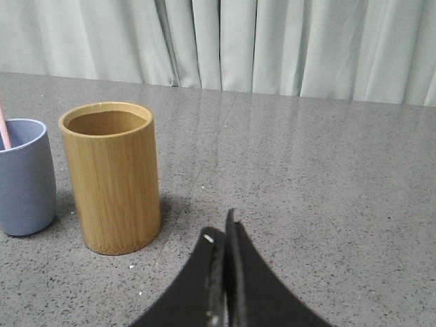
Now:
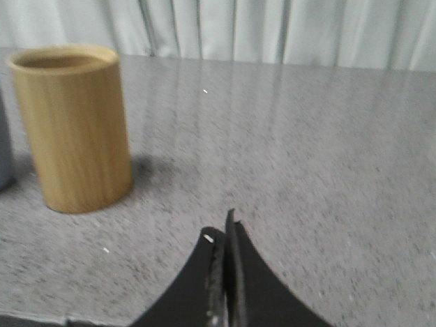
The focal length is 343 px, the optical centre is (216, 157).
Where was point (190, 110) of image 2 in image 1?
[212, 147]
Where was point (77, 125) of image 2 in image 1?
[119, 183]
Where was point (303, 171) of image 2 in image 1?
[318, 216]
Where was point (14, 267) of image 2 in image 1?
[62, 307]
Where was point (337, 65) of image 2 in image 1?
[353, 99]
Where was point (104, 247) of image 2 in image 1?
[138, 291]
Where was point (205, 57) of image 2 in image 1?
[225, 88]
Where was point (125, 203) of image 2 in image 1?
[155, 246]
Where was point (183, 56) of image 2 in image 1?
[204, 87]
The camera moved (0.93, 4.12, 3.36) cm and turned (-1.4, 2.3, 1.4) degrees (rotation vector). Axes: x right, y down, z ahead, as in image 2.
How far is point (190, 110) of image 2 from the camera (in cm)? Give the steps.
Match in image 1: (212, 147)
Lens distortion: small
Without the rotation = (212, 147) rotated by (1.4, -2.3, -1.4) degrees = (198, 139)
Disparity in y = 139 - 110 = 29 px
Pixels from centre = 139 - 157 = -18 px
Depth = (focal length * move down - pixels from centre * move ahead) / disparity = (343 * 4.12 - (-18) * 3.36) / 29 = (1413.16 - (-60.48)) / 29 = 1473.64 / 29 = 50.8 cm
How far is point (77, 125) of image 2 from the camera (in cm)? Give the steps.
Match in image 1: (119, 183)
Lens distortion: small
Without the rotation = (119, 183) rotated by (1.4, -2.3, -1.4) degrees = (105, 177)
Disparity in y = 177 - 125 = 52 px
Pixels from centre = 177 - 157 = 20 px
Depth = (focal length * move down - pixels from centre * move ahead) / disparity = (343 * 4.12 - 20 * 3.36) / 52 = (1413.16 - 67.2) / 52 = 1345.96 / 52 = 25.9 cm
